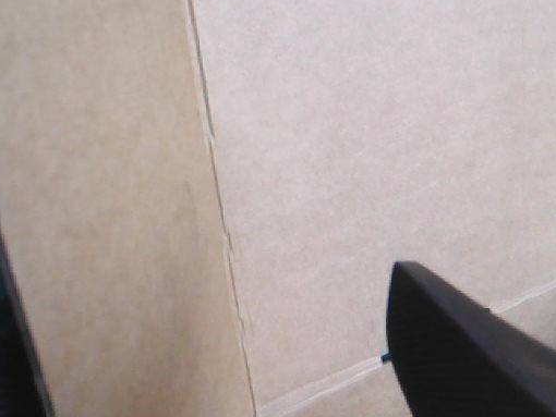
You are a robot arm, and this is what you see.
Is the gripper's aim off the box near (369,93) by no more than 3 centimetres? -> no
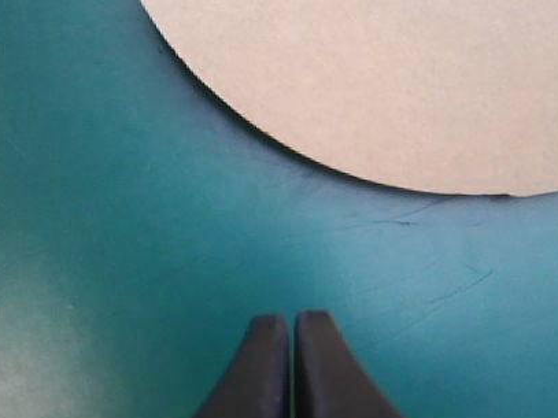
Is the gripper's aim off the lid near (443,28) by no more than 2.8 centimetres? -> no
